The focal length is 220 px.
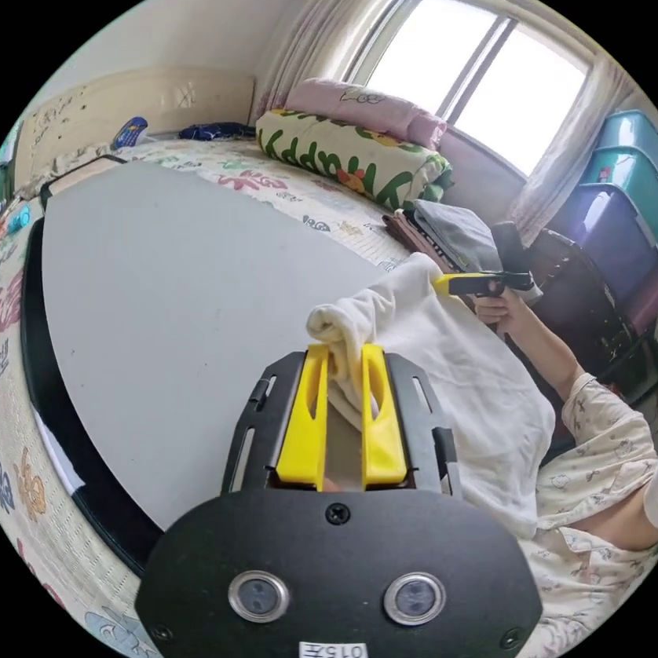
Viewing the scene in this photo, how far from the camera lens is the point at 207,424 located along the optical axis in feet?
0.788

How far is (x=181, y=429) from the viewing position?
0.225 meters

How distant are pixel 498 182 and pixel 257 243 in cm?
210.9

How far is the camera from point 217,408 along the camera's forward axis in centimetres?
25.7

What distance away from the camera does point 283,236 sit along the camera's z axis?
57.9 cm

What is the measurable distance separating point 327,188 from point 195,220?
89.6 centimetres

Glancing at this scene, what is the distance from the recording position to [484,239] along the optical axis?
76.1cm

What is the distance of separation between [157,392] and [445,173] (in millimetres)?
1878

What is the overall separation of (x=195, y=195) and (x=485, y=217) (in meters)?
2.143

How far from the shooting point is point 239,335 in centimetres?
33.8

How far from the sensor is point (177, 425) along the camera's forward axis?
22.6 centimetres

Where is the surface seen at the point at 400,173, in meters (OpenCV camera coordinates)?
(0.400, -0.918, 1.078)

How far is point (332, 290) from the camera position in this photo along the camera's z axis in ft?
1.571

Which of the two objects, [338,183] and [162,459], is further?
[338,183]

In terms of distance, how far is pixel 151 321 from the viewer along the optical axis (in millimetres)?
300

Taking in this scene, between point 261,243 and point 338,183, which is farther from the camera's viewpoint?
point 338,183

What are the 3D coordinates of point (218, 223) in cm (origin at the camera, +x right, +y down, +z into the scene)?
(-31.0, -29.5, 54.0)

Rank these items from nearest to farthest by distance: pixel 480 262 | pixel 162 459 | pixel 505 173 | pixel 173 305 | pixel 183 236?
pixel 162 459, pixel 173 305, pixel 183 236, pixel 480 262, pixel 505 173

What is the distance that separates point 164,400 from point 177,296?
7.69 inches

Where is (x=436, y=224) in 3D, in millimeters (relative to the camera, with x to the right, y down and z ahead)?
(437, -438, 797)

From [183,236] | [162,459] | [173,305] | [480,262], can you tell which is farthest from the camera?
[480,262]

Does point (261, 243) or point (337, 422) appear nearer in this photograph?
point (337, 422)

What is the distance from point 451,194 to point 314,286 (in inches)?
77.79
